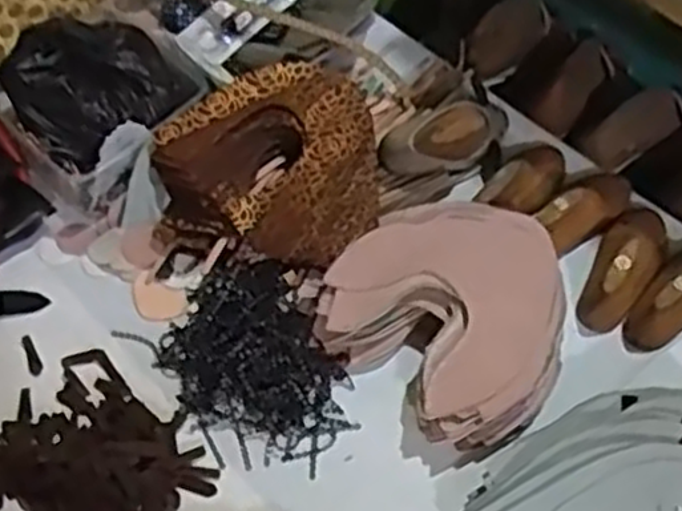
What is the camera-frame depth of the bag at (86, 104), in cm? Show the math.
Edges: (42, 150), (181, 55)
Actual span across the view: about 14.8 cm
Apparent span = sqrt((181 - 42)^2 + (150 - 55)^2) = 168 px
Focal length: about 890 px
Depth = focal length * actual span / apparent span = 890 * 14.8 / 168 = 78.4 cm
